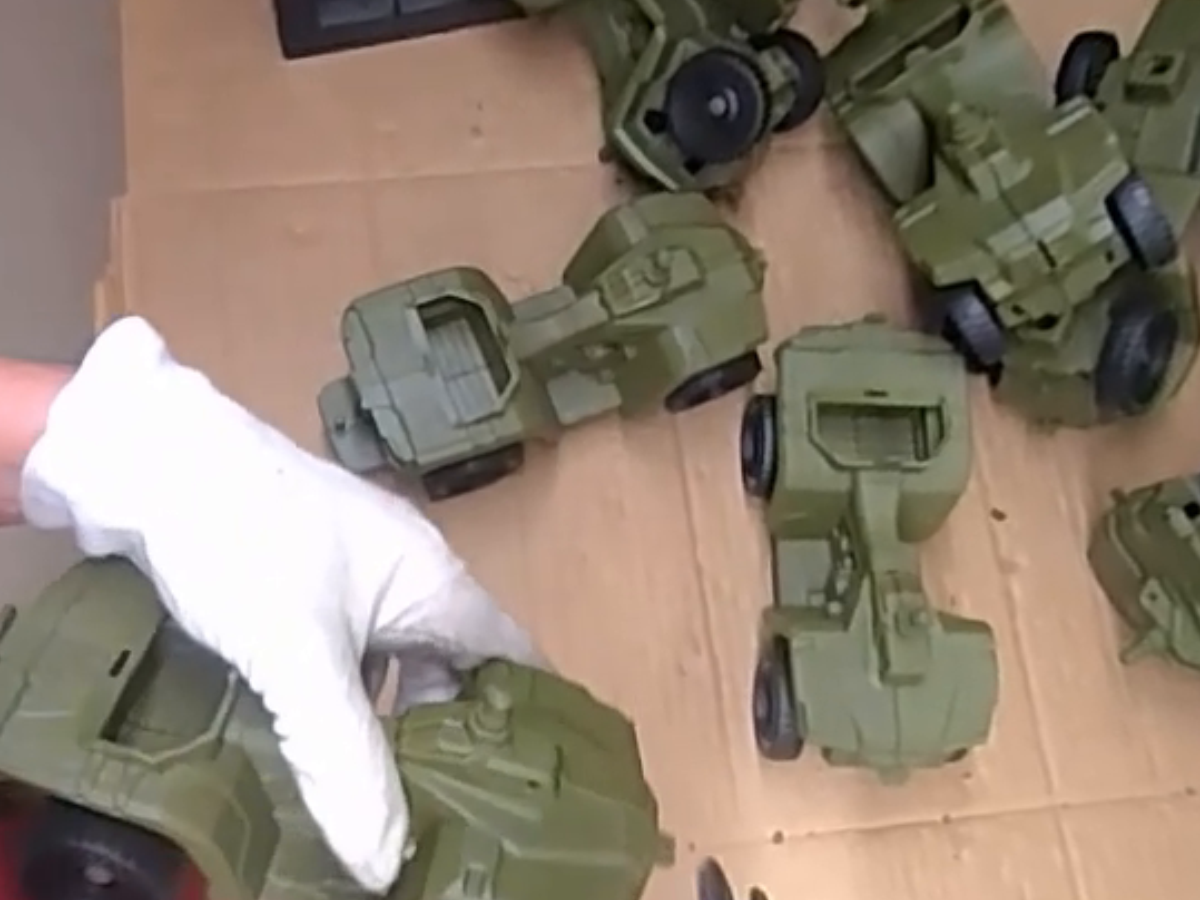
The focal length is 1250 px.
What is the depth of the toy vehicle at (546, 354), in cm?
53.8
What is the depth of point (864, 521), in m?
0.481
